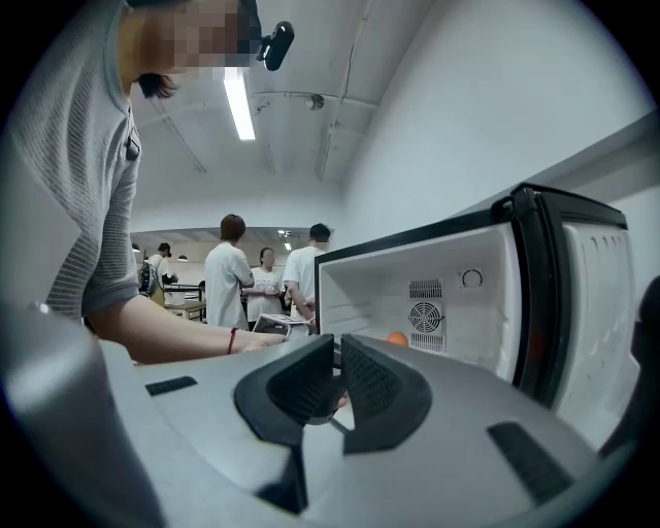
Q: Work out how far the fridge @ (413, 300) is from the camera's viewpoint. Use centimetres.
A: Estimated at 39.9 cm.
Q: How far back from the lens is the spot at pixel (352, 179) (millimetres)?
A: I'd say 2285 mm.
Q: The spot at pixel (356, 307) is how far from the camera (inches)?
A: Around 17.8 in.
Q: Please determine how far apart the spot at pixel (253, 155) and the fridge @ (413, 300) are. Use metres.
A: Somewhere around 3.072 m.
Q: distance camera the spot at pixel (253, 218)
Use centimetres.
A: It's 244.4 cm away.
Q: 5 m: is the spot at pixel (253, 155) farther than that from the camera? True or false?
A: False.
